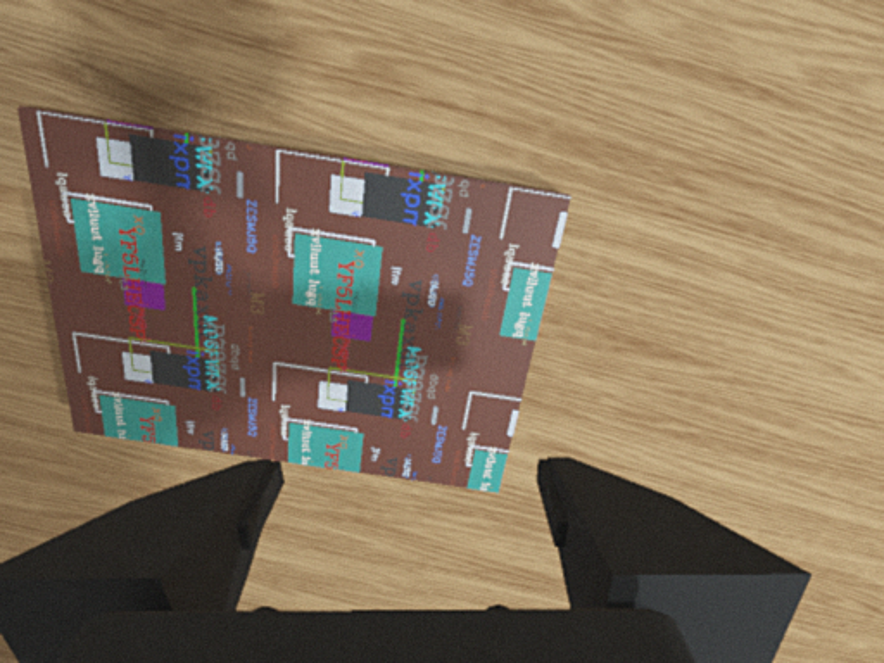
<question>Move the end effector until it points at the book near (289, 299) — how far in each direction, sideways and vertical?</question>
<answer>6.2 centimetres to the left / 1.3 centimetres up</answer>
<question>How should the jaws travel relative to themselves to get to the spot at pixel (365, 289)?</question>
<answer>2.7 centimetres to the left / 1.8 centimetres up / 9.8 centimetres forward</answer>
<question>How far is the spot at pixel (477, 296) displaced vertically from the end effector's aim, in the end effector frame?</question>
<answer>1.5 centimetres up</answer>
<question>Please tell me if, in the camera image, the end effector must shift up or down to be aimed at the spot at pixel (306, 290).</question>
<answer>Up</answer>
